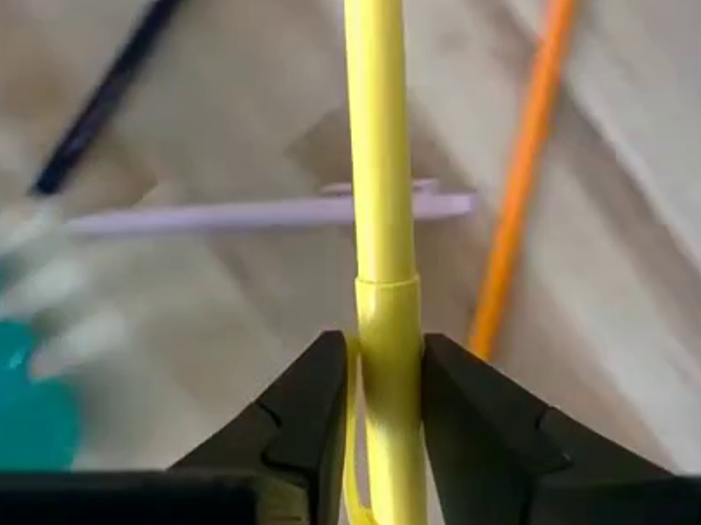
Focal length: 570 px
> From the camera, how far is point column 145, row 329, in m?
0.208
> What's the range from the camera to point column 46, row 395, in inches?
8.4
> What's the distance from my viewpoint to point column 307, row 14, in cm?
18.6
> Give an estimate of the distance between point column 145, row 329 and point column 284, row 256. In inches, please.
2.4
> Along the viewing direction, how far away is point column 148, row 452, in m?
0.216
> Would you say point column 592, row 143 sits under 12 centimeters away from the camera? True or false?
false
